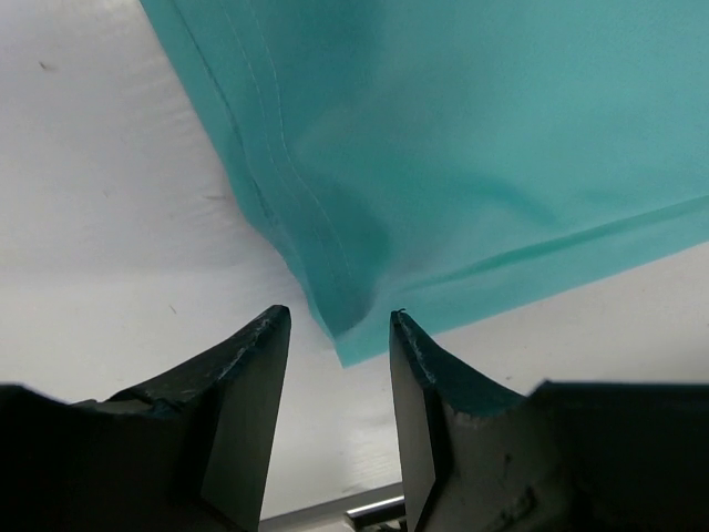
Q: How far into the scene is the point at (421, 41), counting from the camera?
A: ~12.7 centimeters
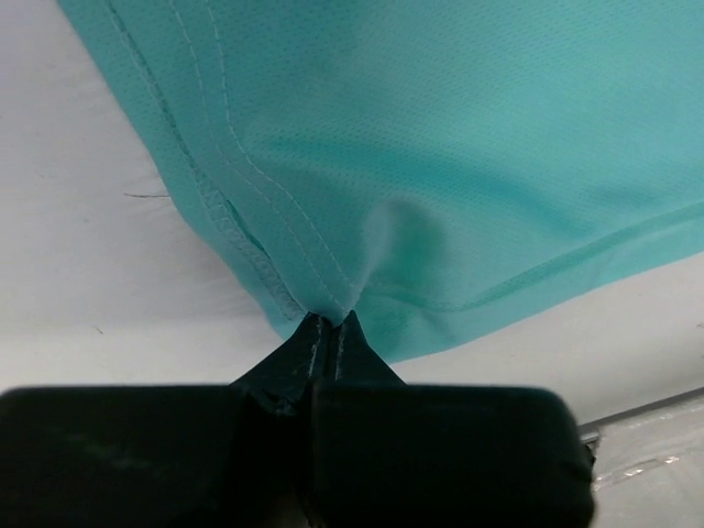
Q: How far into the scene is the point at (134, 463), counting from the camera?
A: ~3.1 centimeters
